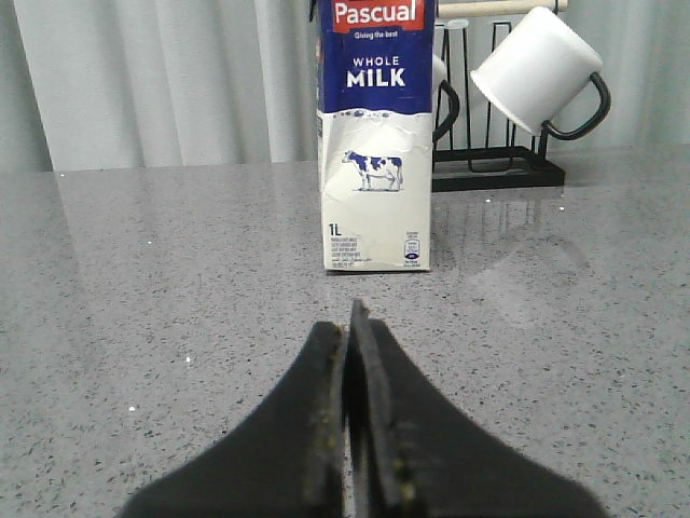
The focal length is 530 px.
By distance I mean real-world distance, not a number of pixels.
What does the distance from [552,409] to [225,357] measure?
167 mm

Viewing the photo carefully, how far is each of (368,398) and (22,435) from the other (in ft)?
0.738

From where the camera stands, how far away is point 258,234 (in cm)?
46.8

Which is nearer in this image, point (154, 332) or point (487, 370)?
point (487, 370)

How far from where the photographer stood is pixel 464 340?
295mm

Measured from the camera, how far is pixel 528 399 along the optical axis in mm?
246

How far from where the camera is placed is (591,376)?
0.259 metres

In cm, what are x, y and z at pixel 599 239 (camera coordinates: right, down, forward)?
(19.9, 0.3, 41.7)

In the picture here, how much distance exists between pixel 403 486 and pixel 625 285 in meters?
0.333

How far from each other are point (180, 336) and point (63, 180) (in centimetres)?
46.7

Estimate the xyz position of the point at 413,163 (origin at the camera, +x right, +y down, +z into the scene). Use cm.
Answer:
(4.3, -4.6, 33.9)

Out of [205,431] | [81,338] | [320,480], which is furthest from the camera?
[81,338]

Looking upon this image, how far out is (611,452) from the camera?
0.213 metres

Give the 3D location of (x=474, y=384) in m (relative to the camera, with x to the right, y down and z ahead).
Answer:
(0.063, 0.073, 0.258)

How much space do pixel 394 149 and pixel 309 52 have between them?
377 millimetres

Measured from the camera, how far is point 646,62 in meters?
0.676

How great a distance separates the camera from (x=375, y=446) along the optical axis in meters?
0.073

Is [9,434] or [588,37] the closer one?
[9,434]

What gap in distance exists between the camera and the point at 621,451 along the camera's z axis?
0.214 m

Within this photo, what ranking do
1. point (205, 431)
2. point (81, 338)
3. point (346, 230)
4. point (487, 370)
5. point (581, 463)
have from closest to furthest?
point (581, 463)
point (205, 431)
point (487, 370)
point (81, 338)
point (346, 230)

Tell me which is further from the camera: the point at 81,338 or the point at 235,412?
the point at 81,338

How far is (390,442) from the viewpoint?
7.0 centimetres

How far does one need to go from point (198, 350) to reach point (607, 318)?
235mm
